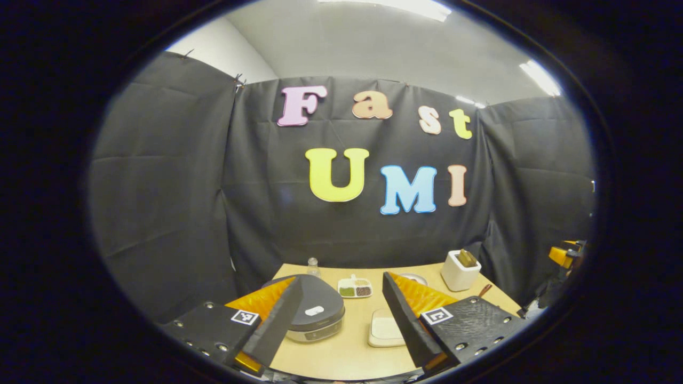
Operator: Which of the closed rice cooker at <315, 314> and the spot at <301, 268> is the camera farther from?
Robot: The spot at <301, 268>
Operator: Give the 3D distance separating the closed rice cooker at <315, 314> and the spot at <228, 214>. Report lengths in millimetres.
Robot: 878 millimetres
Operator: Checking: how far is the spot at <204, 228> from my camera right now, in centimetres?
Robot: 68.3 centimetres
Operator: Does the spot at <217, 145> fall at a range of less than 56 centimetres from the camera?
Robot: No
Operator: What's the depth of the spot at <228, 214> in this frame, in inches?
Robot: 35.2 inches
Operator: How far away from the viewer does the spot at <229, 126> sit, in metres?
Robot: 0.841 metres
